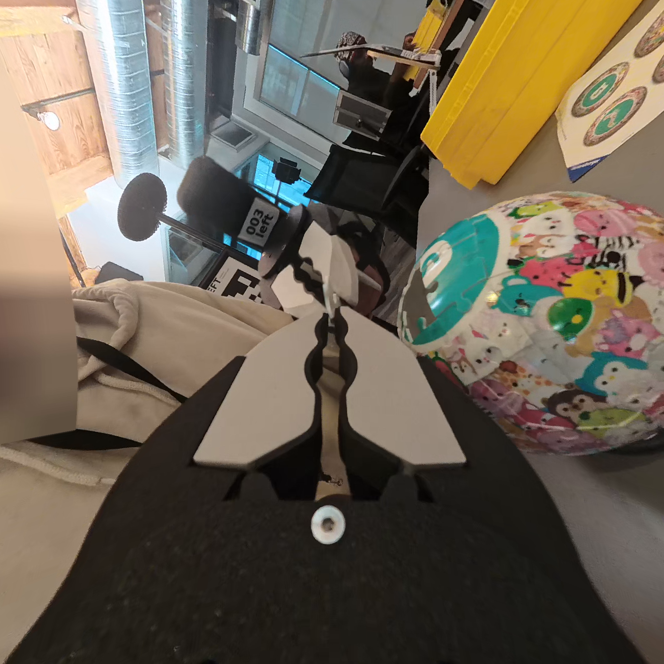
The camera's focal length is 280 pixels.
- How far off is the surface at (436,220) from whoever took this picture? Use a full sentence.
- The surface at (436,220) is at a depth of 55.3 cm.
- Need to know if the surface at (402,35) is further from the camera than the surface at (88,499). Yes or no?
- Yes
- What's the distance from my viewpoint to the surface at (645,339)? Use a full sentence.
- From the viewpoint of this photo, the surface at (645,339) is 8.7 cm away.
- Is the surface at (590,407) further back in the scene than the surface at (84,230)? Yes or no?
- No
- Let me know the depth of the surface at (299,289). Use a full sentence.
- Relative to the camera, the surface at (299,289) sits at a depth of 19.5 cm.
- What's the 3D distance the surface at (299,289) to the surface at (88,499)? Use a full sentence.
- The surface at (299,289) and the surface at (88,499) sit about 25.8 cm from each other.
